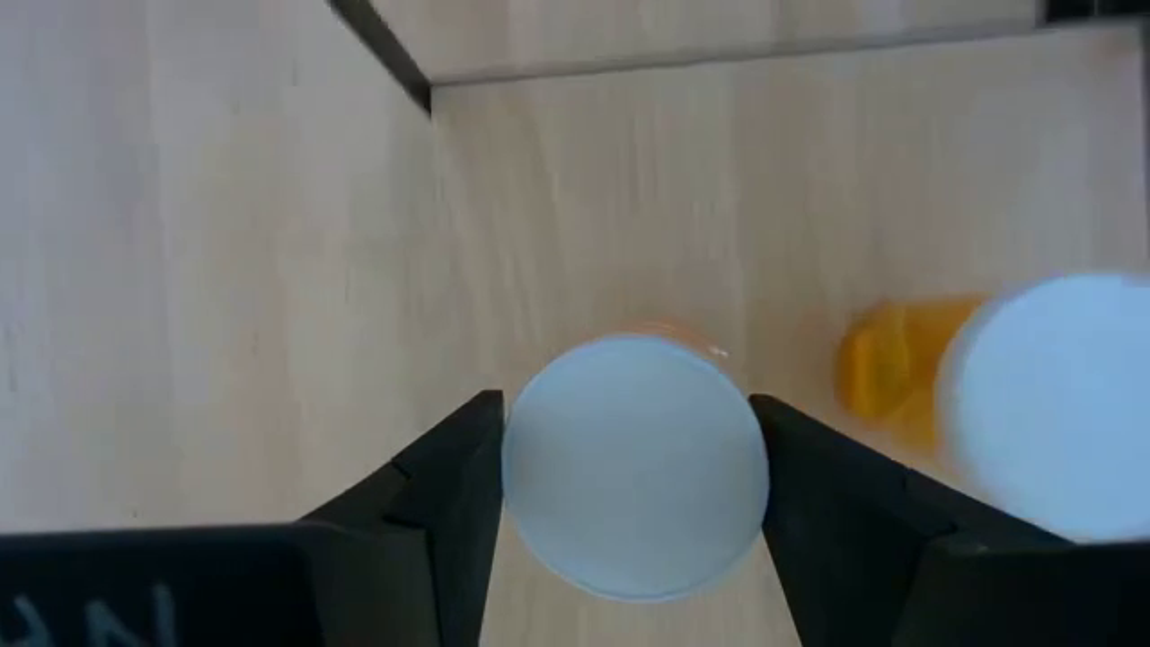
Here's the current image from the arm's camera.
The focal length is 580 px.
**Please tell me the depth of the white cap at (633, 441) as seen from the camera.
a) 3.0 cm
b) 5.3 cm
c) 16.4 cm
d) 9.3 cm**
d) 9.3 cm

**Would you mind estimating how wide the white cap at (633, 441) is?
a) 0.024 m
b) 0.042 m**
b) 0.042 m

